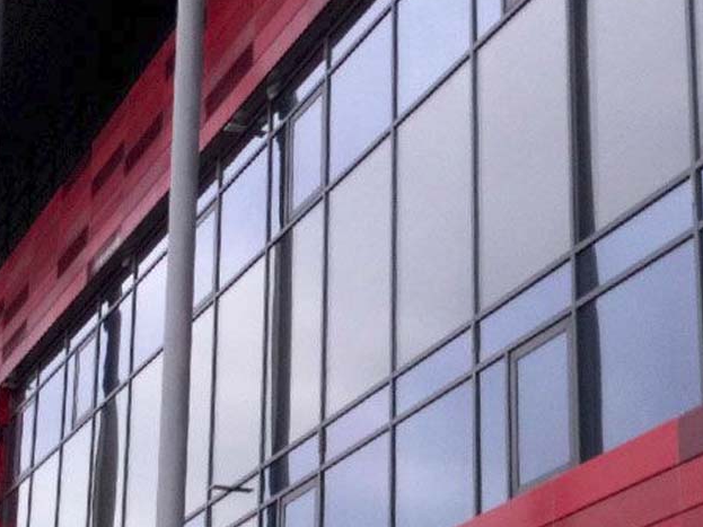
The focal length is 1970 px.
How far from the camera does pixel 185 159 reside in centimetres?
1857

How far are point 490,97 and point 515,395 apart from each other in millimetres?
2845

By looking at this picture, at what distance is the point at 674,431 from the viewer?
1358 centimetres

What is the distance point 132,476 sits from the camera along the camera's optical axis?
25906mm

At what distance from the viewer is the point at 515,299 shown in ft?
54.4

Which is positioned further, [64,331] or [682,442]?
[64,331]

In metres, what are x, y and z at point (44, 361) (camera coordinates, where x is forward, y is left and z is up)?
(31.39, 4.87, -1.56)

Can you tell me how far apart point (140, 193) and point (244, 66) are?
4016mm

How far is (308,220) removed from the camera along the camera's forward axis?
21325 millimetres

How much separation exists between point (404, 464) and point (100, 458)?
1010 cm

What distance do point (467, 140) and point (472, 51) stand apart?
0.87 meters

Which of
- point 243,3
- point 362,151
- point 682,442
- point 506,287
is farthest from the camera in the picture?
point 243,3

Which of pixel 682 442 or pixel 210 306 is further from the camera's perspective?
pixel 210 306

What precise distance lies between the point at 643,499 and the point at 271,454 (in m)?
7.82

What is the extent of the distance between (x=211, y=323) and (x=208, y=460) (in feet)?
5.83

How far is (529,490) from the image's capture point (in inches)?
618

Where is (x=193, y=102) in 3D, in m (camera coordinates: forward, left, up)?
(18.68, 1.49, 1.52)

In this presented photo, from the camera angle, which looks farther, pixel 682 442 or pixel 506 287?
pixel 506 287

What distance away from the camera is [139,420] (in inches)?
1024

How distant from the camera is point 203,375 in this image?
921 inches

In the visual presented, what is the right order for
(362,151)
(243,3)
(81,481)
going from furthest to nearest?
(81,481) > (243,3) > (362,151)

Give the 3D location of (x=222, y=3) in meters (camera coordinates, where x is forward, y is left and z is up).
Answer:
(24.46, 1.58, 3.20)

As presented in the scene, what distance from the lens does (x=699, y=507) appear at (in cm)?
1317
